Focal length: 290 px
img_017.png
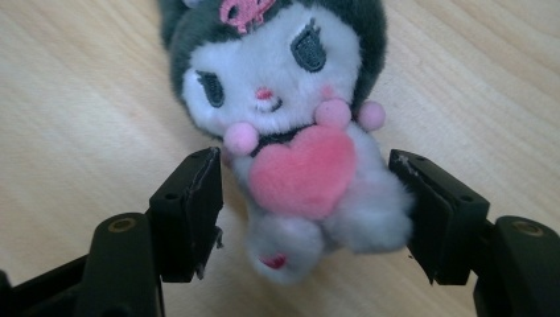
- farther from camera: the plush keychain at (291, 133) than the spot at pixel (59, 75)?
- no
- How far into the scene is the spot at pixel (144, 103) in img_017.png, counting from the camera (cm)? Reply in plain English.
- Estimated at 12.8 cm.
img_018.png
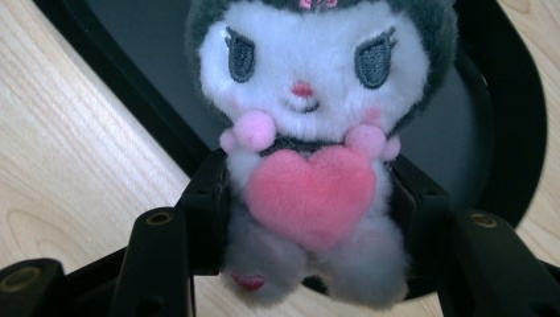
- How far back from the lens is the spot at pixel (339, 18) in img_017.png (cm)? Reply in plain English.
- About 8.9 cm from the camera.
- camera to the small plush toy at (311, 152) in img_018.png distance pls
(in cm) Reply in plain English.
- Its depth is about 7.5 cm.
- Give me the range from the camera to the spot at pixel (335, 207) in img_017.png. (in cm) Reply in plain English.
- The spot at pixel (335, 207) in img_017.png sits about 8.7 cm away.
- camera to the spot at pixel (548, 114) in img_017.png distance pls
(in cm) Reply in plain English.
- It's roughly 13.3 cm from the lens.
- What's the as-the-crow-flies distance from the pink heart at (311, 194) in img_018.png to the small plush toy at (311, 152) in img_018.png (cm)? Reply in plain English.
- Just about 1.2 cm.
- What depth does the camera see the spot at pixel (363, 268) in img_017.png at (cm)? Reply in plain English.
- Looks like 13.2 cm.
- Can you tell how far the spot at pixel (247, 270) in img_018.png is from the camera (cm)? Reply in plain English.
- It's 7.0 cm away.
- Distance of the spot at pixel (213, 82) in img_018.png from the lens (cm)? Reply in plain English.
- Roughly 7.5 cm.
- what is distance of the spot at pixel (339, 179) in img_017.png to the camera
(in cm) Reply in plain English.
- I'd estimate 8.7 cm.
